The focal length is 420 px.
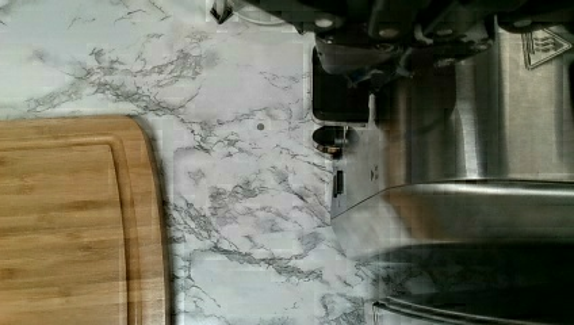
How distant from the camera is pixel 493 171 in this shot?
0.151m

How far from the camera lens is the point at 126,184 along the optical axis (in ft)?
1.004

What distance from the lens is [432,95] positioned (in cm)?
16.6

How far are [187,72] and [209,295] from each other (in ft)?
0.591

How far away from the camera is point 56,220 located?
0.297 metres

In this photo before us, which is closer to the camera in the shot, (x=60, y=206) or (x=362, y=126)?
(x=362, y=126)

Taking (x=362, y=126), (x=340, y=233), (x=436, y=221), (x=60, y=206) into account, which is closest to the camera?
(x=436, y=221)

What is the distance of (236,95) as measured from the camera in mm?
348

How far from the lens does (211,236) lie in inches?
12.55

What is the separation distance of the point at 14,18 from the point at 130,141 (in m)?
0.162

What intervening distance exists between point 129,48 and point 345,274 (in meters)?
0.256

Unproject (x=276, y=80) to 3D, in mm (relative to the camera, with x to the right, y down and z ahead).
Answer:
(-14, -66, 353)

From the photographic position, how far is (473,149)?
0.156 meters

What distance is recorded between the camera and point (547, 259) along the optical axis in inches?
12.70

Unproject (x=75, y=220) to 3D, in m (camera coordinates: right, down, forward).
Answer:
(-0.155, 0.044, 0.298)

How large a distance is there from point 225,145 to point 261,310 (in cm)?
13.0

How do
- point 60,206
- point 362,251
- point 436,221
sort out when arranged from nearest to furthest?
point 436,221 → point 362,251 → point 60,206

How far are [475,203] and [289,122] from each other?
21.0 centimetres

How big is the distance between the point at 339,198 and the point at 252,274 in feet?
0.314

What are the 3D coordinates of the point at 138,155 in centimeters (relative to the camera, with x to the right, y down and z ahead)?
(-11.5, -0.3, 31.2)

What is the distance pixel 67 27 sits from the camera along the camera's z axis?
1.161 ft

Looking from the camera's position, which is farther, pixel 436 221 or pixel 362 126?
pixel 362 126
